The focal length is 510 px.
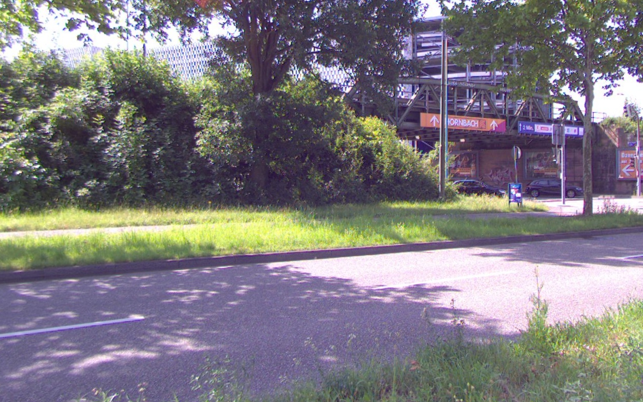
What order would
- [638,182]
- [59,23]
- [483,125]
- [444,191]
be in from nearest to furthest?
[59,23], [444,191], [483,125], [638,182]

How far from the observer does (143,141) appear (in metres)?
21.3

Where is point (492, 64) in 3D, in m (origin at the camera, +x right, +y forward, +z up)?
(7.03, 20.18, 5.38)

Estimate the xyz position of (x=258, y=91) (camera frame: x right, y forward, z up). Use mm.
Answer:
(-2406, 19263, 4031)

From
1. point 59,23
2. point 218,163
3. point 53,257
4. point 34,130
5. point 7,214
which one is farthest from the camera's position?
point 218,163

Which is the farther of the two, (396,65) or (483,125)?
(483,125)

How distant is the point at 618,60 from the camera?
64.7 feet

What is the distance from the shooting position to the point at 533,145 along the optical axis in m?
49.4

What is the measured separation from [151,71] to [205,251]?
18.8 meters

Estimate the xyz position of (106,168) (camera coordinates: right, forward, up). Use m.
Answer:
(-8.65, 20.76, 1.29)

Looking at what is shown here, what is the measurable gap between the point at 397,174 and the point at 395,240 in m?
15.2

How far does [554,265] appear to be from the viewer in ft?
28.2

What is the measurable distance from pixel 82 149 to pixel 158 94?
486 centimetres

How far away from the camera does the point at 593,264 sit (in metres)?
8.68

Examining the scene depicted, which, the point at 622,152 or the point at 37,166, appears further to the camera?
the point at 622,152

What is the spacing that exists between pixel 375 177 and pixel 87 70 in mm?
14619

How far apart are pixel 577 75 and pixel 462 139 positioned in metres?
36.4

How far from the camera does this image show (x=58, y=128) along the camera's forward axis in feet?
70.0

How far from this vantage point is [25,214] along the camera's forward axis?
51.1 ft

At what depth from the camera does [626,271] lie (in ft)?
26.5

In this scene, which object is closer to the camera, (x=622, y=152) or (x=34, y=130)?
(x=34, y=130)

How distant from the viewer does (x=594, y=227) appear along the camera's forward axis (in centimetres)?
1451

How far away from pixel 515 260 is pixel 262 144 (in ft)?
46.2
